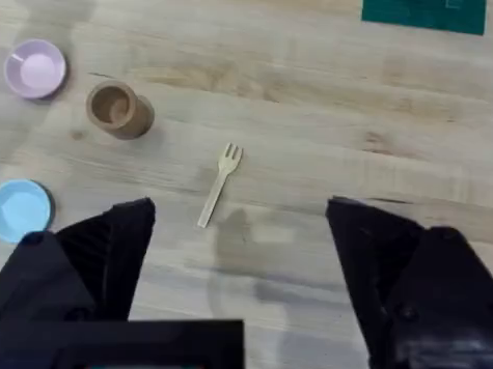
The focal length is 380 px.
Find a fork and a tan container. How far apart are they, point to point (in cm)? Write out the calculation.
Fork: at (229, 159), depth ≈ 48.1 cm
Tan container: at (119, 110), depth ≈ 47.2 cm
Gap across the image ≈ 14.9 cm
Depth gap = 48.1 − 47.2 = 0.9 cm
Distance = √(gap across the image² + depth gap²) = √(14.9² + 0.9²) = 14.9 cm
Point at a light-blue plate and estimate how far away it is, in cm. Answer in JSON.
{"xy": [20, 202], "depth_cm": 47.7}
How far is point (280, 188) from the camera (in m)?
0.480
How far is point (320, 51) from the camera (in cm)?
49.8
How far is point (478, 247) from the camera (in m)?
0.470
